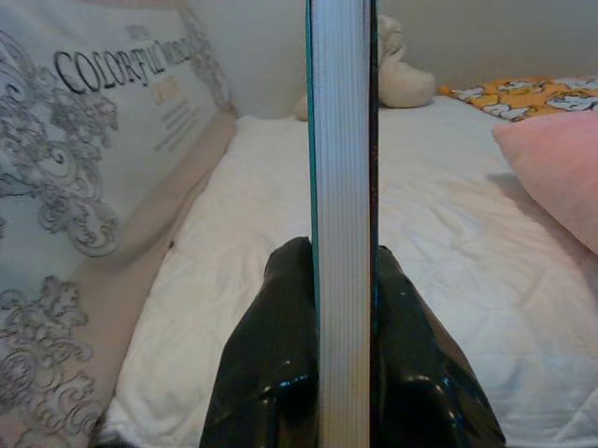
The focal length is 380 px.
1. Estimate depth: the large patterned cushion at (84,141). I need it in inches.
19.8 in
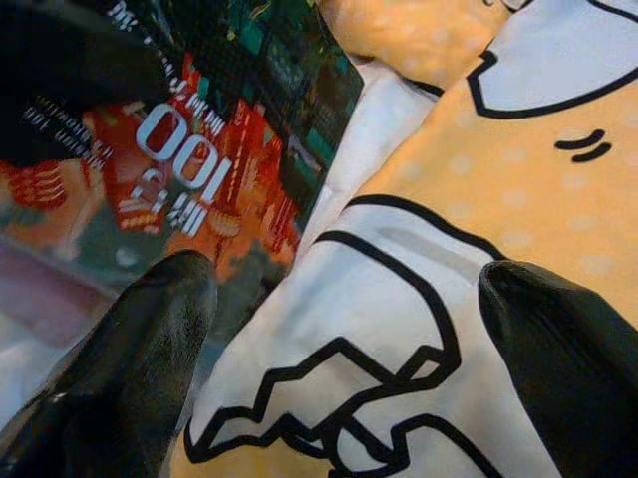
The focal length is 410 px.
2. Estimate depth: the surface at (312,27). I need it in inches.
10.1 in
